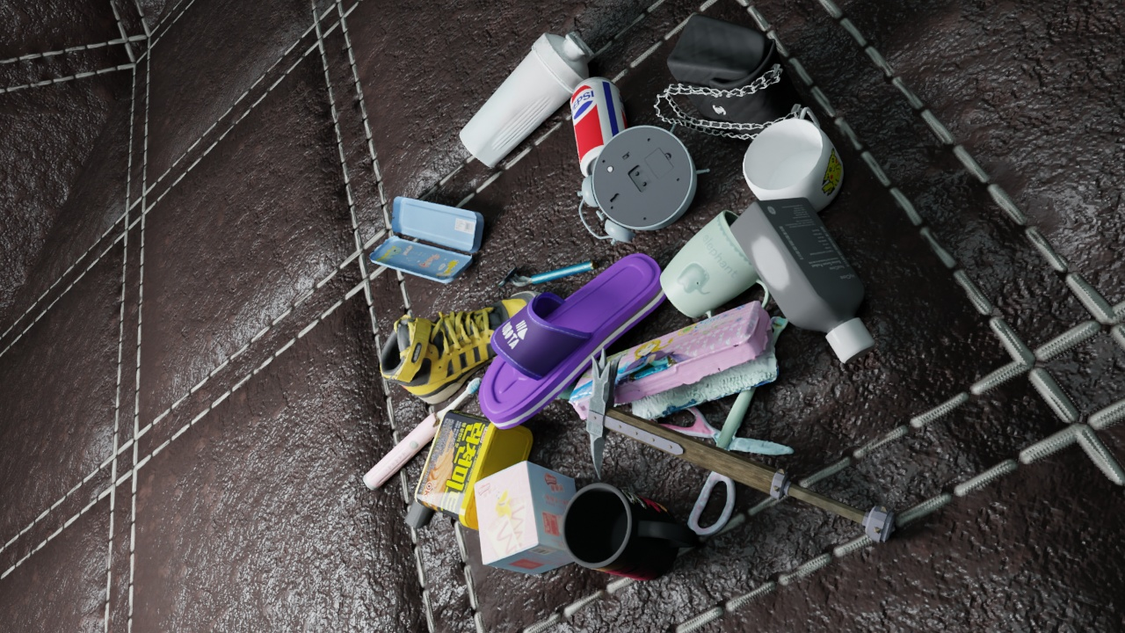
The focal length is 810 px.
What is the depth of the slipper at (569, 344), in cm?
93.3
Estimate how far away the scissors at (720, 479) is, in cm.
83.9
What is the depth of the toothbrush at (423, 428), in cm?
108.7
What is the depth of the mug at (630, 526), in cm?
80.6
